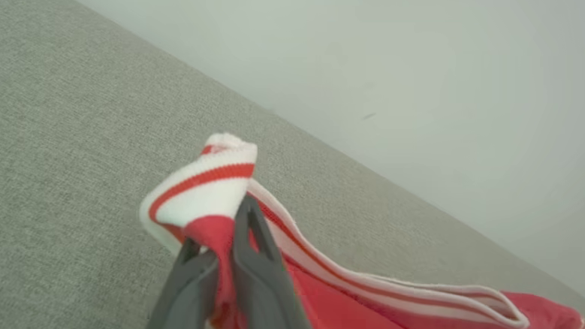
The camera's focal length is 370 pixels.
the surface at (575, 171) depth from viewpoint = 23.8 in
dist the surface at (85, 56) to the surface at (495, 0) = 18.1 in
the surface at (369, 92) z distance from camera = 20.8 in
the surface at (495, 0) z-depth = 18.8 in
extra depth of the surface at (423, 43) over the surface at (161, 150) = 11.2 in
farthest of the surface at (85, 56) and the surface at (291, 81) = The surface at (291, 81)
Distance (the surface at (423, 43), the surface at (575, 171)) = 12.6 in
